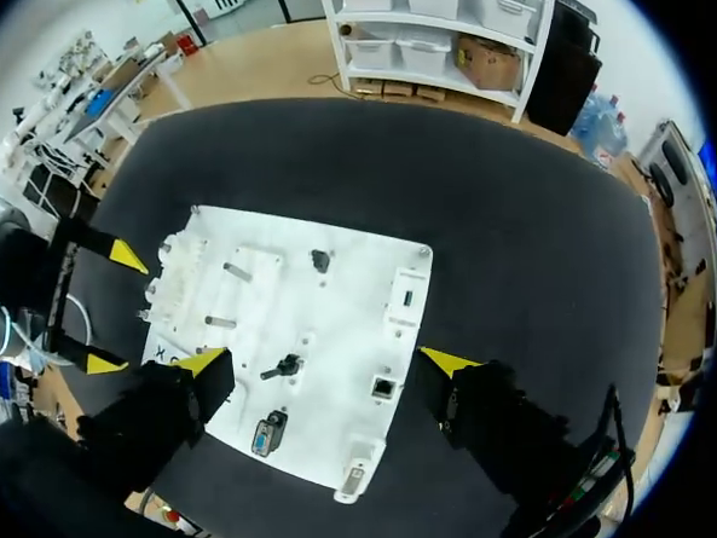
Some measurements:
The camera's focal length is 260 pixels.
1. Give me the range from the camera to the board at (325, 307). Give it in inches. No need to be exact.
9 inches
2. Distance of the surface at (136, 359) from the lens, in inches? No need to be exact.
9 inches
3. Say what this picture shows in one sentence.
A white board fitted with connectors and pegs lies on a dark tabletop, with black grippers with yellow tips around it.
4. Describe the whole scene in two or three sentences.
A wide-angle view looks over a dark table holding a white board with several connectors, sockets and metal pegs on it. Black grippers with yellow tips reach in from the left and the bottom of the view. Behind the table are a white shelf with plastic bins and a cardboard box, some large water bottles, and a cluttered workbench on a wood-coloured floor.
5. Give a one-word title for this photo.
Robotics
